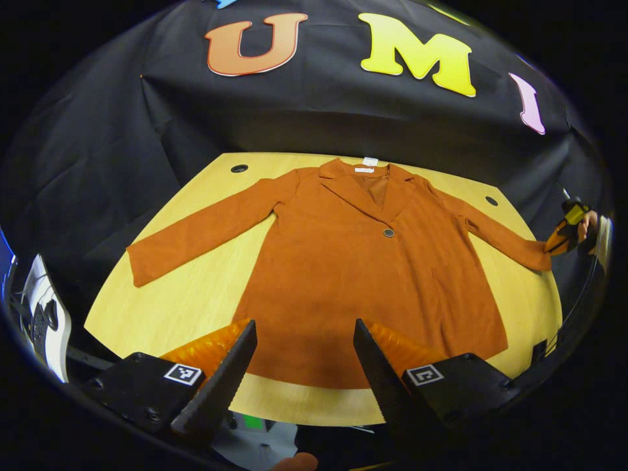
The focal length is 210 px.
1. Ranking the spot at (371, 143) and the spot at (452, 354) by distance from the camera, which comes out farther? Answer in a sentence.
Depth comparison of the spot at (371, 143) and the spot at (452, 354): the farther is the spot at (371, 143).
